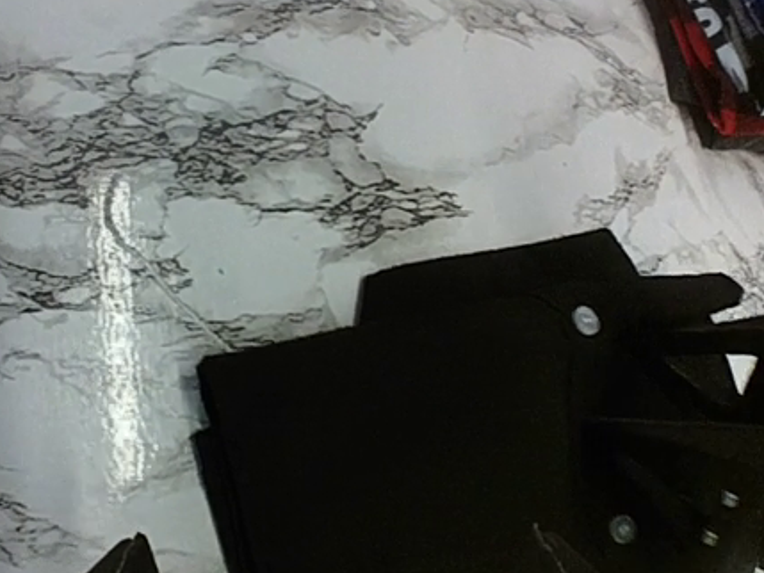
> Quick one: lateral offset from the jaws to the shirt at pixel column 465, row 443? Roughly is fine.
Close to 4 centimeters to the right.
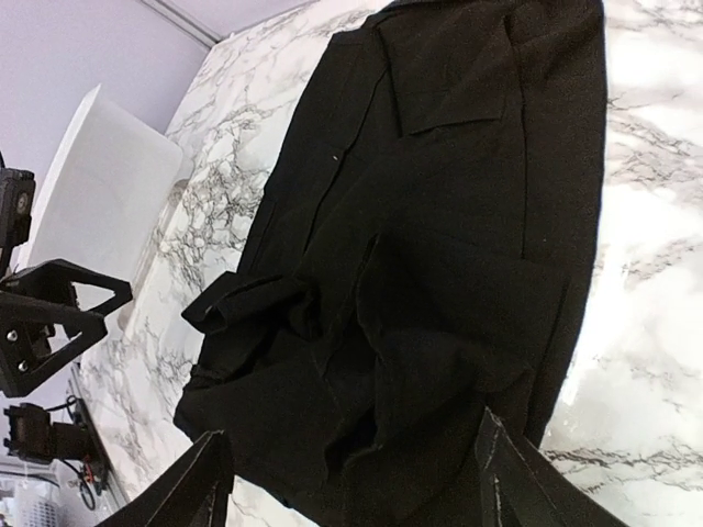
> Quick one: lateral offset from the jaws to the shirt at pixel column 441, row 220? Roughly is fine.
Close to 6 centimeters to the right.
